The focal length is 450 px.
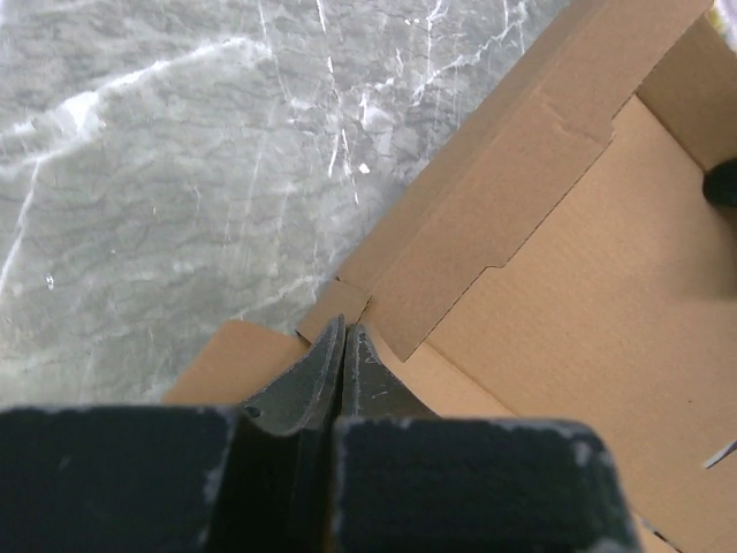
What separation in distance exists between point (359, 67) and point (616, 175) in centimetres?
14.0

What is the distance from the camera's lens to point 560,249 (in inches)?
7.64

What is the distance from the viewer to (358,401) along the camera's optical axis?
82 mm

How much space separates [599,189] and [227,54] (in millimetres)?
170

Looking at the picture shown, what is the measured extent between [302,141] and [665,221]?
0.166 meters

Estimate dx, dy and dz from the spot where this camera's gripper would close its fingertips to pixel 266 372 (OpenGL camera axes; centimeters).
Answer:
(-2.9, -1.5, -0.6)

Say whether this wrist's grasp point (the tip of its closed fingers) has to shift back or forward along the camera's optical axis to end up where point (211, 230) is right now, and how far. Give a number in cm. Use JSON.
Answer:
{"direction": "forward", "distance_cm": 2.0}

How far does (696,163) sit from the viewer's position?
195 millimetres

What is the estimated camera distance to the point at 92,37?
15.9 cm

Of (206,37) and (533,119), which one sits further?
(206,37)

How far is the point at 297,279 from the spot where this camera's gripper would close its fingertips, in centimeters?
4.8

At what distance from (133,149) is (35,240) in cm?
4.5

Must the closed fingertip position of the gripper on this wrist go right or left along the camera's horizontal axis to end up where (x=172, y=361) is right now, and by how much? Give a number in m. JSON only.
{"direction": "left", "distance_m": 0.059}

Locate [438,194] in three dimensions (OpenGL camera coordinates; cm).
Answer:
(2.3, 2.7, -14.5)

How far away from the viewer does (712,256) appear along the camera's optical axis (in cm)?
20.4

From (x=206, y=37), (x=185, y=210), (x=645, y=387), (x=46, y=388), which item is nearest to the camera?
(x=46, y=388)

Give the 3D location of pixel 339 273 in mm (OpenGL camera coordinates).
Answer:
(-11, 2, -176)

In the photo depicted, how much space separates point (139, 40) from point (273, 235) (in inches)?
3.48

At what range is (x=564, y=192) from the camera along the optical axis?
0.428 ft

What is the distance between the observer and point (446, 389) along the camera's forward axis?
18.7 centimetres

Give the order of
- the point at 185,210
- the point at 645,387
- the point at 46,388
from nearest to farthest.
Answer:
the point at 46,388 < the point at 185,210 < the point at 645,387

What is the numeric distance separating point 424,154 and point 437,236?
0.132 m

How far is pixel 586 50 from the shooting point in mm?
129

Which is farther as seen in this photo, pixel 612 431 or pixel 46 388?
pixel 612 431

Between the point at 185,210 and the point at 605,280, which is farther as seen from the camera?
the point at 605,280

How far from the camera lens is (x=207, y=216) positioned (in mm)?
170

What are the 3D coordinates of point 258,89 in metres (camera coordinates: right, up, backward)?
(-0.048, 0.084, -0.198)
